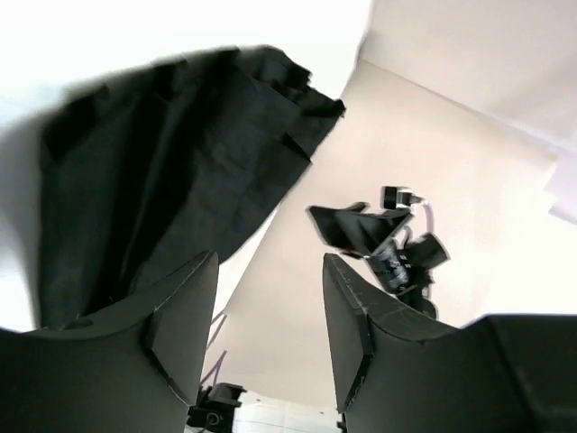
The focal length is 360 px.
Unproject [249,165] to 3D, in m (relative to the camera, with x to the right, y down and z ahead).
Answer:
(-0.028, -0.047, 0.305)

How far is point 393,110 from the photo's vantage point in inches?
33.46

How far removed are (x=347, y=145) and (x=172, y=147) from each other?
0.727 metres

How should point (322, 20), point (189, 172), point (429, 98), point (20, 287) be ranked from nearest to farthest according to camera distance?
point (20, 287) → point (189, 172) → point (322, 20) → point (429, 98)

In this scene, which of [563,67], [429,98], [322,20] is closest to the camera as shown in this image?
[322,20]

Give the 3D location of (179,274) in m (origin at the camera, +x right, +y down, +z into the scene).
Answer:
(-0.033, 0.018, 0.114)

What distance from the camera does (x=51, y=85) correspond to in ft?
0.390

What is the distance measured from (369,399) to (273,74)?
0.891 feet

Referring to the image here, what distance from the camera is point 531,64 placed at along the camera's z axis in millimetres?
570

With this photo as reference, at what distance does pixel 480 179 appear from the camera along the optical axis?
2.733 ft

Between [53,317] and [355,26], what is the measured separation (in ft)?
1.953

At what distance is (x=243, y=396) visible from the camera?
25.75 inches

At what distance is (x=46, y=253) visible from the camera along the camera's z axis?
0.505ft

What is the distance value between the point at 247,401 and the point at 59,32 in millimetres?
662

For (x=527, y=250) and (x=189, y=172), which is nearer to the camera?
(x=189, y=172)

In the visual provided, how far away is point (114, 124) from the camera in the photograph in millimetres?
147

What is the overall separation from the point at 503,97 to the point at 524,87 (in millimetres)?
69

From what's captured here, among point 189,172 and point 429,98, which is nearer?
point 189,172

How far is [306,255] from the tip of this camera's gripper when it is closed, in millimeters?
766

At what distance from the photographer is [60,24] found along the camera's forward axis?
11.1cm

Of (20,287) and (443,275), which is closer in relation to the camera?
(20,287)

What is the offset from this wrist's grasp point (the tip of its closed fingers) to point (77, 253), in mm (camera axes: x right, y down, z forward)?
(-92, 0, 19)

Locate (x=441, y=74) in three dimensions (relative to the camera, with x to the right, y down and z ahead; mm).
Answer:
(334, -305, 735)

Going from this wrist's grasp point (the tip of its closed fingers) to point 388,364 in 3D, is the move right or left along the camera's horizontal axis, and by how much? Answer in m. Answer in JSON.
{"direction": "right", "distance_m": 0.022}

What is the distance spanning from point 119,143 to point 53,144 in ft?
0.108

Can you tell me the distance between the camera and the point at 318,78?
0.503 meters

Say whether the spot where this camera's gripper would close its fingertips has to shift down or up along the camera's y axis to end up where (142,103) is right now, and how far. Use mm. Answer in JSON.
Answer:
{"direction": "up", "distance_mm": 70}
